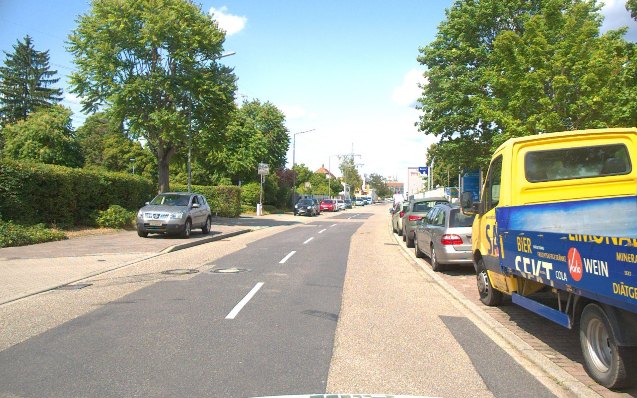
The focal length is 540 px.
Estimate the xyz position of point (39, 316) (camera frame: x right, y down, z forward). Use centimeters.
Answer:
(-384, 156, 726)

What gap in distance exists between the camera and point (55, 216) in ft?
73.6

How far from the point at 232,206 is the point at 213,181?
10200mm

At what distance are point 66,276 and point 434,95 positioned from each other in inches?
837

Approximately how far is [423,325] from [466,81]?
19.3m

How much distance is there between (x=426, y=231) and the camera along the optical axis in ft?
44.1

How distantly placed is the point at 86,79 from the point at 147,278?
2028 cm

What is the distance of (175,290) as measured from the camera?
917 cm

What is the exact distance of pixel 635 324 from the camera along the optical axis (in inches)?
166

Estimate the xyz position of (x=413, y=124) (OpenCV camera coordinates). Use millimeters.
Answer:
(4694, -3541, 28039)

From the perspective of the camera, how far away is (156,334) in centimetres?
621

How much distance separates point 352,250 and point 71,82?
60.8ft

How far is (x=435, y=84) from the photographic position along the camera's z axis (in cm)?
2796

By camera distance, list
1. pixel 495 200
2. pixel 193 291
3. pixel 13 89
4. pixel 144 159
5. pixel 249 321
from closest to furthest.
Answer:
1. pixel 249 321
2. pixel 495 200
3. pixel 193 291
4. pixel 144 159
5. pixel 13 89

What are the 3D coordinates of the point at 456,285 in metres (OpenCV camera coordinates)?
(2.52, 1.63, 10.22)

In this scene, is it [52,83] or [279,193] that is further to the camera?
[52,83]

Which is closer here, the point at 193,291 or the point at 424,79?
the point at 193,291

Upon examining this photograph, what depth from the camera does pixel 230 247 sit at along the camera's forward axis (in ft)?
57.2

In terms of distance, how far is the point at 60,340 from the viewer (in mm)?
5949

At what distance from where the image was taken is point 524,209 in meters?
6.77

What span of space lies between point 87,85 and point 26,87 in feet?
154

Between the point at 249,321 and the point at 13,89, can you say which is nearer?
the point at 249,321

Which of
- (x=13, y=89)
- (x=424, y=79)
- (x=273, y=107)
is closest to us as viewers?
(x=424, y=79)
